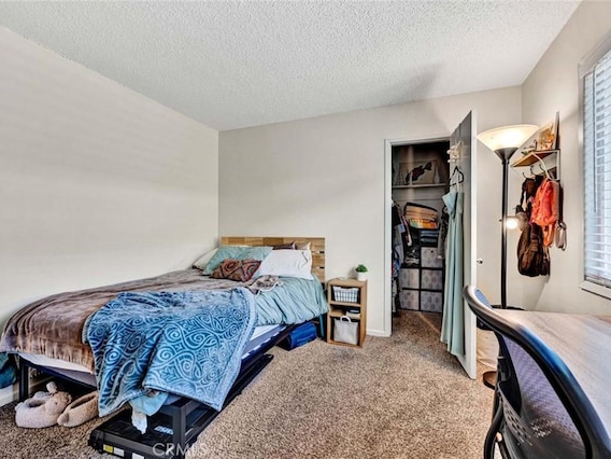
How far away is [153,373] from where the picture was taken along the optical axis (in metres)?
1.32

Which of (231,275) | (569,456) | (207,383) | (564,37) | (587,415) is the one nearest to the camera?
(587,415)

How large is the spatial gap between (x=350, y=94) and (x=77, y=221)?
8.78ft

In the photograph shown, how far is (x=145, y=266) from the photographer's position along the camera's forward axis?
2959 mm

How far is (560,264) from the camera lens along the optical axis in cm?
189

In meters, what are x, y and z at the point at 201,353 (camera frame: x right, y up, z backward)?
(-0.54, -0.65, -1.50)

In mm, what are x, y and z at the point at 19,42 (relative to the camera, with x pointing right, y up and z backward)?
(-2000, 1311, -2062)

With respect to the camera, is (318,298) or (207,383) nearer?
(207,383)

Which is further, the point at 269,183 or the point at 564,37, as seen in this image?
the point at 269,183

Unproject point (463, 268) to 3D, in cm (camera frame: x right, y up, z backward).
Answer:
(131, -33, -234)

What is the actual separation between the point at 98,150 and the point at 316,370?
264 centimetres

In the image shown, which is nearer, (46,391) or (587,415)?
(587,415)

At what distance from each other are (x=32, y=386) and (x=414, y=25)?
143 inches

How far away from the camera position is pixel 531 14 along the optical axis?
177cm

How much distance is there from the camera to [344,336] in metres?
2.88

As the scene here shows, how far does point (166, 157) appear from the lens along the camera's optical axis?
3198 mm

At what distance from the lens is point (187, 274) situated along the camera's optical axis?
3.15m

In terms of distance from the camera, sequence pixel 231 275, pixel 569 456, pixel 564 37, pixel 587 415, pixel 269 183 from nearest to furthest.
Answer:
pixel 587 415 < pixel 569 456 < pixel 564 37 < pixel 231 275 < pixel 269 183

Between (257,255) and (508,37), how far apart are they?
9.34 feet

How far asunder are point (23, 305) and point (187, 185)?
1.86 m

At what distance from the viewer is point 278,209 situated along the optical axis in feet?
11.8

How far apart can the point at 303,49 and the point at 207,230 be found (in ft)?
8.13

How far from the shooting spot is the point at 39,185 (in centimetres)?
215
